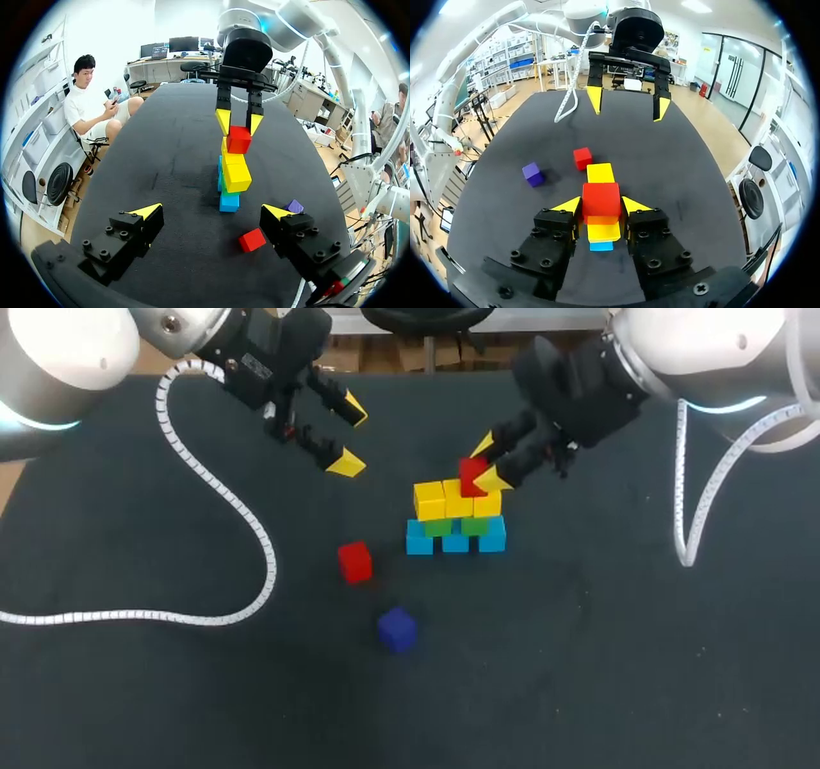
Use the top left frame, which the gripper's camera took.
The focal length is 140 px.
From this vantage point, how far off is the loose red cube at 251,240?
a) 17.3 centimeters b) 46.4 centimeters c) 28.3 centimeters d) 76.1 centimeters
a
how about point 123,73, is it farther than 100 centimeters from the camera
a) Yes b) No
a
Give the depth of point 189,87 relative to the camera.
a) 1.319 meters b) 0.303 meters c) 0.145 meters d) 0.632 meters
d
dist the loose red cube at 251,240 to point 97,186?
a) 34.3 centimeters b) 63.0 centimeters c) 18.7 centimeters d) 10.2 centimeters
a
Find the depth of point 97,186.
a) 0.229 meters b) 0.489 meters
a
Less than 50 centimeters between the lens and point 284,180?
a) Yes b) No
a
